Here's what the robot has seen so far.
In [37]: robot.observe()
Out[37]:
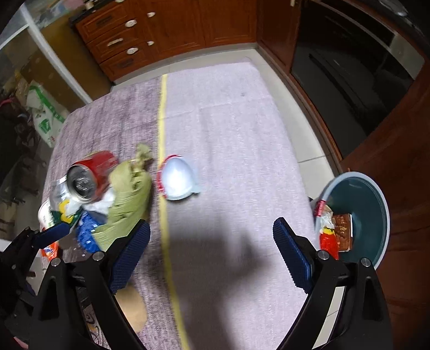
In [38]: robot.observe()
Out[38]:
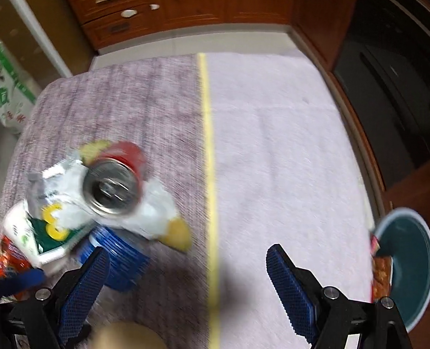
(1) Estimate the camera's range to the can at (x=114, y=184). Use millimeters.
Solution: 178 mm.
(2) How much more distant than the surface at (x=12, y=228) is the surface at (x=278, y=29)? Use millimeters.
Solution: 1004 mm.
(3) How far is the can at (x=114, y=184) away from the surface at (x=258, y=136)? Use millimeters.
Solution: 195 mm.
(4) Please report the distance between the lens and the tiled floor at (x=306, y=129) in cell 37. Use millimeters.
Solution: 812 mm.
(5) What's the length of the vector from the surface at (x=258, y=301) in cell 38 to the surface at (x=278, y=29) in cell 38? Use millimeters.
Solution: 1504 mm.
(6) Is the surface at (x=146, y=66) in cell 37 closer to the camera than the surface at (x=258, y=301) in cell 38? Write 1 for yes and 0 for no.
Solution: 0
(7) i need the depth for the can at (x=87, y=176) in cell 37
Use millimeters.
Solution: 170 mm.
